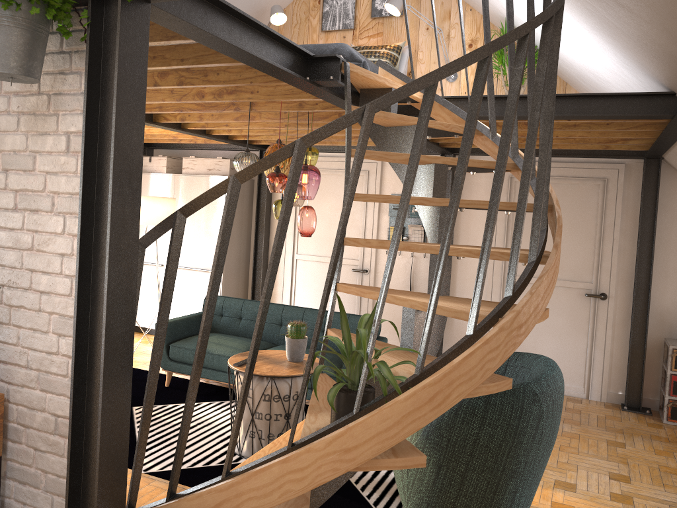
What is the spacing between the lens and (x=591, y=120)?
3801mm

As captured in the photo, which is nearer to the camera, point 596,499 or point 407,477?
point 407,477

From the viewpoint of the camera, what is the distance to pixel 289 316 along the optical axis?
5.41m

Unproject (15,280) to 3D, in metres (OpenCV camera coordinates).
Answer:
(-1.19, 0.19, 2.15)

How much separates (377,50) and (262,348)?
3.19 m

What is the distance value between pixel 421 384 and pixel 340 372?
0.29 meters

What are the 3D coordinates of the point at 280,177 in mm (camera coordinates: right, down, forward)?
(-395, -352, 4004)

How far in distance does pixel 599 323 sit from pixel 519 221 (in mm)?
3949

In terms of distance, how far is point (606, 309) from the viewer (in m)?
5.65

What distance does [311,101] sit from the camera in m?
4.07

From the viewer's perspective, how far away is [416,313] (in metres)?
2.54

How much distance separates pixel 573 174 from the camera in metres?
5.76

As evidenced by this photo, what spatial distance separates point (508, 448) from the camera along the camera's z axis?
2.83m

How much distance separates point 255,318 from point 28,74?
12.9 ft

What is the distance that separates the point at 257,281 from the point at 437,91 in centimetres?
306

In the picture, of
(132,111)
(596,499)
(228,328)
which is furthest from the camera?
(228,328)

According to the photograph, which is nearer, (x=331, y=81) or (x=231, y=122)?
(x=331, y=81)

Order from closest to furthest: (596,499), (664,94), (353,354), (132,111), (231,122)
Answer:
1. (132,111)
2. (353,354)
3. (664,94)
4. (596,499)
5. (231,122)

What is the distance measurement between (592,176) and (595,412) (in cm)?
221

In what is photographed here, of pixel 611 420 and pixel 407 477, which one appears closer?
pixel 407 477

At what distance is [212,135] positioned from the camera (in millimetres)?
6052

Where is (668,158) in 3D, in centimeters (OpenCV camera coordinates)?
(293, -63, 520)

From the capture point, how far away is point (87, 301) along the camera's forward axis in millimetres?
1943
